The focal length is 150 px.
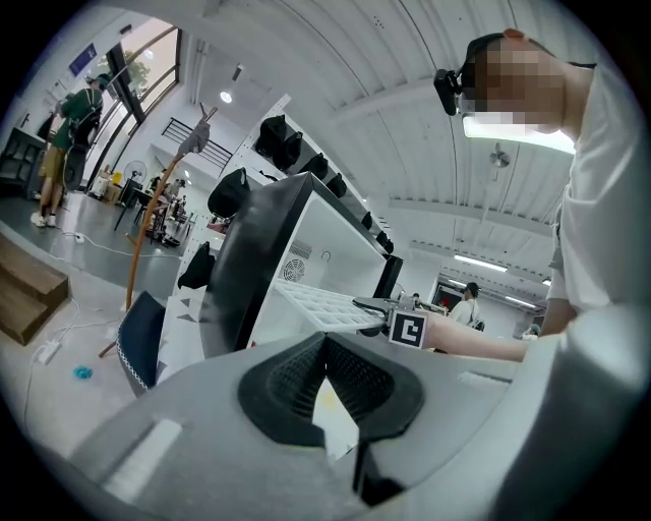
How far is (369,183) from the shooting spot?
2.528m

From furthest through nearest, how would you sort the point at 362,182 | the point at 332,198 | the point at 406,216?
the point at 406,216 > the point at 362,182 > the point at 332,198

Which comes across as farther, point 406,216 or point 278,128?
point 406,216

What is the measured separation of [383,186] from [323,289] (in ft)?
8.954

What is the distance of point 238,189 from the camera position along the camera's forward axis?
644mm

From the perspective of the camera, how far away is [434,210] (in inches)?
90.04

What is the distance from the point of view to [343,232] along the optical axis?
0.366 m

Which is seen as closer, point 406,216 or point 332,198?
point 332,198

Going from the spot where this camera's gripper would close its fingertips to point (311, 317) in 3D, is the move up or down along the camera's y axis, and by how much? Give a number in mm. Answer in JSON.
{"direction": "down", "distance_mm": 23}

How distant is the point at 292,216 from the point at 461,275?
5602 millimetres

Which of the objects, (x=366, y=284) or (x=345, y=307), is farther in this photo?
(x=366, y=284)

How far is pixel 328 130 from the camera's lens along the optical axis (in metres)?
1.680

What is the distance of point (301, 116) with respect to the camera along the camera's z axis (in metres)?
1.521

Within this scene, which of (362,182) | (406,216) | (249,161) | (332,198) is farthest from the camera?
(406,216)

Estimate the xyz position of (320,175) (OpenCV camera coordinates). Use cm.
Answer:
(-1.9, -53.5, 93.3)

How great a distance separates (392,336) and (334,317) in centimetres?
9.6

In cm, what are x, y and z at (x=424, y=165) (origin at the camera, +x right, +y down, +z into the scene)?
(140.0, -127.9, 171.8)

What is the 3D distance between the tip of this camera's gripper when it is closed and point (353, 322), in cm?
12.3

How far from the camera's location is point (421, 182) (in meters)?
2.058

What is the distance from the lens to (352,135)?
68.28 inches

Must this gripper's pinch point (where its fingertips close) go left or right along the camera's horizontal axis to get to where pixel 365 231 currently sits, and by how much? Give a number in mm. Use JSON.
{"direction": "right", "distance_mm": 97}

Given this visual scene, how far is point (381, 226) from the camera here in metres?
1.850

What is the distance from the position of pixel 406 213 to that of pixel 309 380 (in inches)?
142.99

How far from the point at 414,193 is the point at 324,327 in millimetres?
3011

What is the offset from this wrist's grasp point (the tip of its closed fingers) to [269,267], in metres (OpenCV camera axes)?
(-0.089, -0.039, 0.108)

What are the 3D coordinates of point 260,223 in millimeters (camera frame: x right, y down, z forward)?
(-116, -63, 268)

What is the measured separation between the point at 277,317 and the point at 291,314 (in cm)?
6.1
